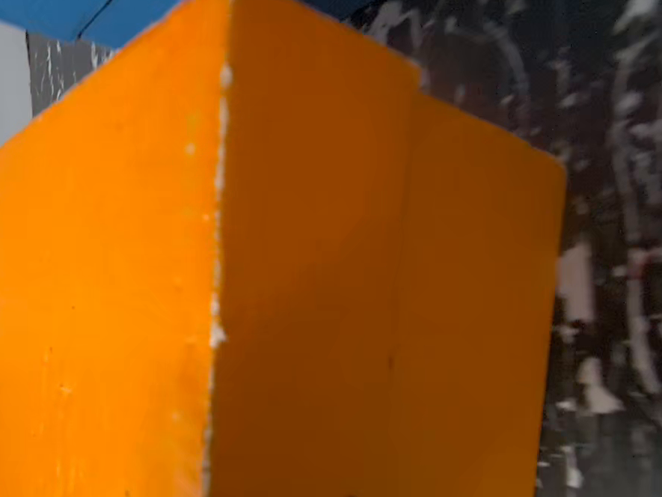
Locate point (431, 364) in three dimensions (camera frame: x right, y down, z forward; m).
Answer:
(0.021, 0.023, 0.105)

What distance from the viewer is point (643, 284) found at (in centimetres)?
13.3

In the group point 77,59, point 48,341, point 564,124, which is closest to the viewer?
point 48,341

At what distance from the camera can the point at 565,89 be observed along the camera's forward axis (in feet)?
0.511

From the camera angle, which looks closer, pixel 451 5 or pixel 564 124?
pixel 564 124

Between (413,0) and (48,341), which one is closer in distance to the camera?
(48,341)

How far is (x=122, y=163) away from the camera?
97 mm

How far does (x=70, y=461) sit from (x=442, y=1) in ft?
0.582

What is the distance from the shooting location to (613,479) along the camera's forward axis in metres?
0.130

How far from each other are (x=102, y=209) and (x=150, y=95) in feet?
0.090

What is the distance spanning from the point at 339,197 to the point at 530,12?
4.52 inches

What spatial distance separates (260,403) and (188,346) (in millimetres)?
13

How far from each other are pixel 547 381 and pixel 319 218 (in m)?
0.099

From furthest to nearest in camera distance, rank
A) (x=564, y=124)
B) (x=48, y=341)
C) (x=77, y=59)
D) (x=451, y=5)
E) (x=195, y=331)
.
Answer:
(x=77, y=59), (x=451, y=5), (x=564, y=124), (x=48, y=341), (x=195, y=331)

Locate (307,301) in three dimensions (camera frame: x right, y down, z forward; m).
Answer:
(-0.004, 0.008, 0.080)

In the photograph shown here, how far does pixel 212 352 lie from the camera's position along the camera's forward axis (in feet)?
0.224

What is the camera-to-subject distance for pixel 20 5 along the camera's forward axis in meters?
0.219

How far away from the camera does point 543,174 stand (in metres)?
0.141

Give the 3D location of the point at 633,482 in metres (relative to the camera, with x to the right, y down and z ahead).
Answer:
(0.077, 0.056, 0.127)

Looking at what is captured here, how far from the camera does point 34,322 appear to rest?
14.1 cm

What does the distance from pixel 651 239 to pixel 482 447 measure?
6.5 cm

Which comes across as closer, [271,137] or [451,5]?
[271,137]

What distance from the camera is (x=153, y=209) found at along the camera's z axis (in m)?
0.085
